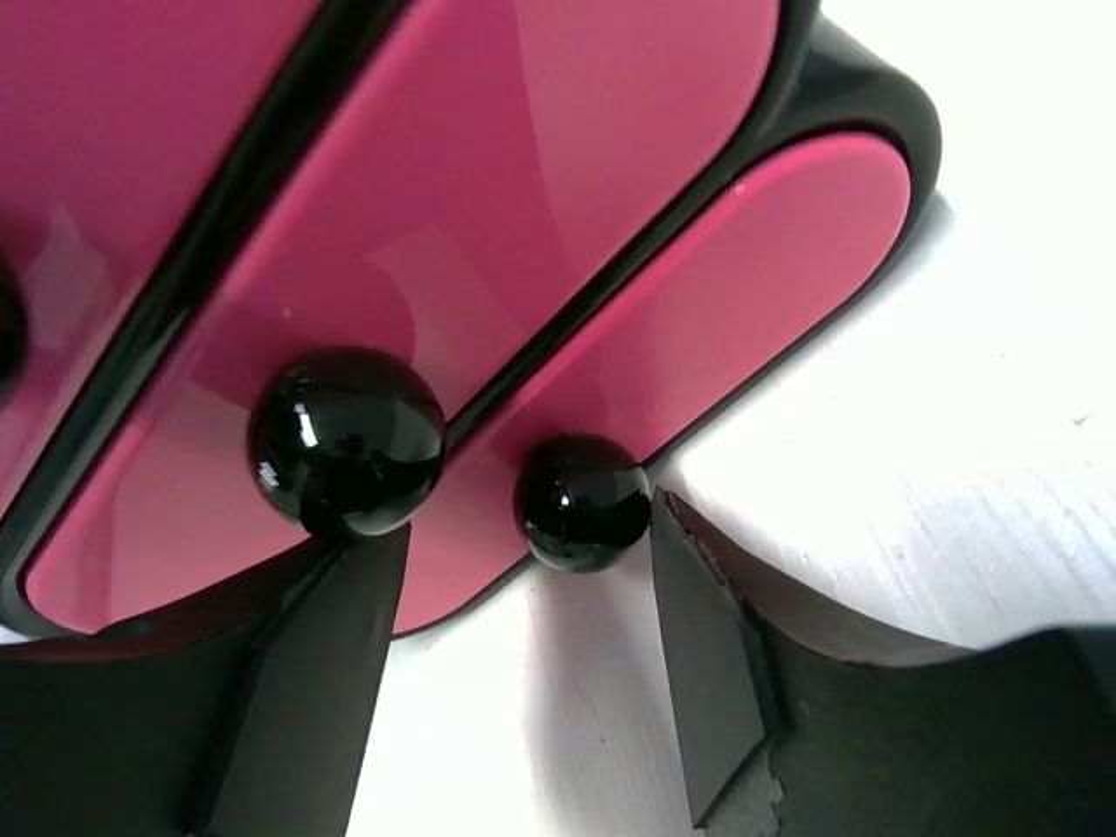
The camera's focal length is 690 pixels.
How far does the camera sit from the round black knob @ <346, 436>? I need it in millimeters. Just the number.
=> 98
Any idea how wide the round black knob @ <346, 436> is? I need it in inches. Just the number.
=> 1.1
